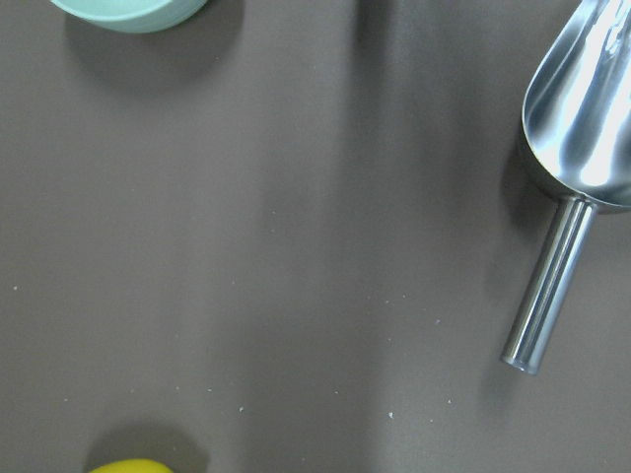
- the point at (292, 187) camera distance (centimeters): 30
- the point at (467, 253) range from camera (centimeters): 29
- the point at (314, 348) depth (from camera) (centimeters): 30
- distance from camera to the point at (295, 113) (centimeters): 31
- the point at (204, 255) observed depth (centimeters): 31
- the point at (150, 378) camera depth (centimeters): 31
